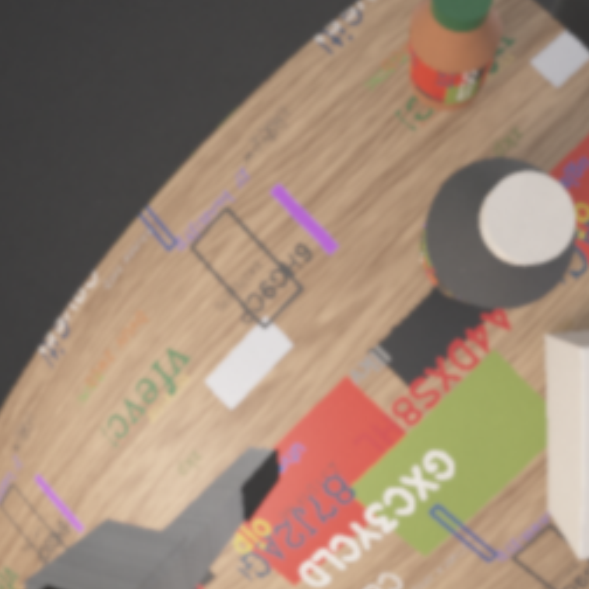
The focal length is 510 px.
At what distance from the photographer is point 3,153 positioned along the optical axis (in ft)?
3.834

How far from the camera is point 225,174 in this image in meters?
0.340

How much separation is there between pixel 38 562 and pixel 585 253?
1.711ft

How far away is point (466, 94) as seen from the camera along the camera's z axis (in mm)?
279

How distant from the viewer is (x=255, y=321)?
13.27 inches

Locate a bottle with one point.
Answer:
(513, 227)

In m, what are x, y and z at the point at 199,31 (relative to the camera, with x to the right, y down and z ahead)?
(-0.242, -0.578, 1.042)

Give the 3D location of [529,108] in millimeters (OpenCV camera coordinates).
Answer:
(150, -125, 294)

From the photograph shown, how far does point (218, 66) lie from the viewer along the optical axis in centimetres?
103.1

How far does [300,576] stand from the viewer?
0.337 meters

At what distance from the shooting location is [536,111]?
0.293 m

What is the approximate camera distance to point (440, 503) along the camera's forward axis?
1.028 feet
